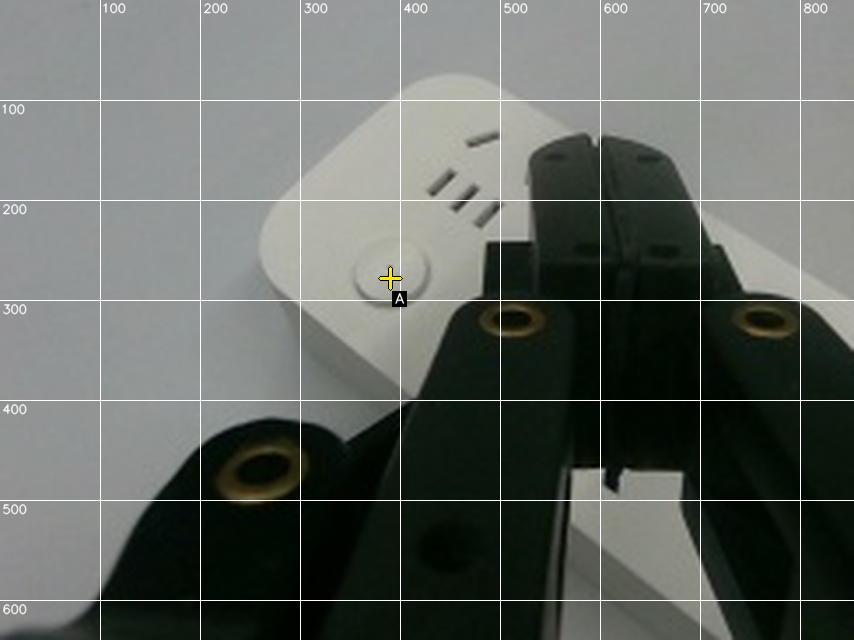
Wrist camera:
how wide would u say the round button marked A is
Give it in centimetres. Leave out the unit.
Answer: 1.4
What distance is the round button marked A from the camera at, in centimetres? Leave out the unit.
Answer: 14.8
